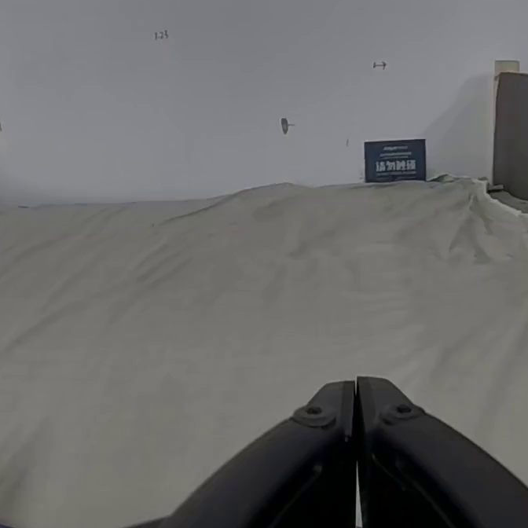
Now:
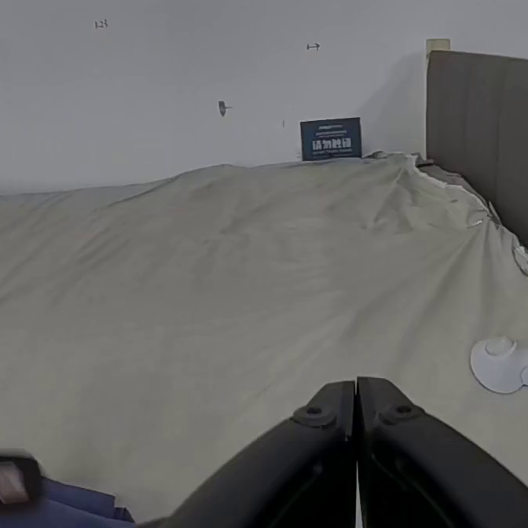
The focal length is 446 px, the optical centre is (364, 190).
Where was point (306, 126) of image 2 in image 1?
[370, 147]
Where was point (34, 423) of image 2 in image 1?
[89, 453]
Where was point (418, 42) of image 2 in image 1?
[486, 64]
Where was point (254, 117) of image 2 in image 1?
[317, 135]
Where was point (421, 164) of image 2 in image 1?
[491, 190]
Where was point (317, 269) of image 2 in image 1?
[394, 300]
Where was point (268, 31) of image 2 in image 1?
[334, 48]
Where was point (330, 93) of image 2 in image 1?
[395, 115]
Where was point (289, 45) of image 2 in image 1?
[355, 63]
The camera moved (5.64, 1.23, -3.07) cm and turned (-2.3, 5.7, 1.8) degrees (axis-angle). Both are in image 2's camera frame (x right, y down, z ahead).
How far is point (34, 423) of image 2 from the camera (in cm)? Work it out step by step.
Match in image 1: (89, 453)
Lens distortion: too large to triangulate
Depth by eye ≈ 36.1 cm
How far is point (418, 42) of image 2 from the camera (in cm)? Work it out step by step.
Match in image 1: (486, 64)
Lens distortion: too large to triangulate
Depth by eye ≈ 127.2 cm
